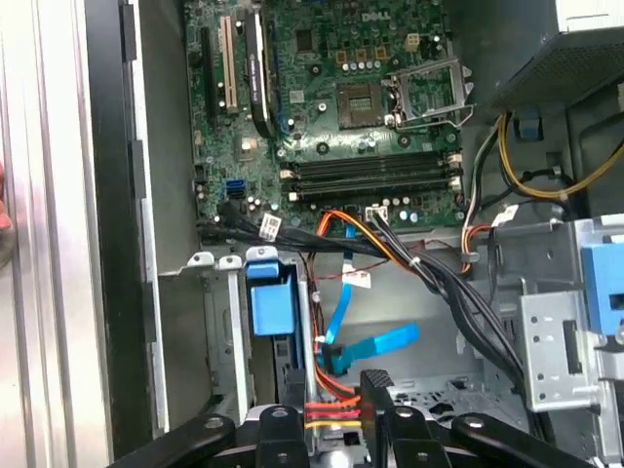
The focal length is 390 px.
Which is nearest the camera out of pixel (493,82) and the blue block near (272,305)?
blue block near (272,305)

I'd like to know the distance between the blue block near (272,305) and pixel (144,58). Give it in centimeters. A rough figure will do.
18

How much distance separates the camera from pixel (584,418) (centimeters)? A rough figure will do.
21

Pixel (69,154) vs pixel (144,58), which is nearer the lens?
pixel (144,58)

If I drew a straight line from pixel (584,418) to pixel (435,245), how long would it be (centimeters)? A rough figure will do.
18

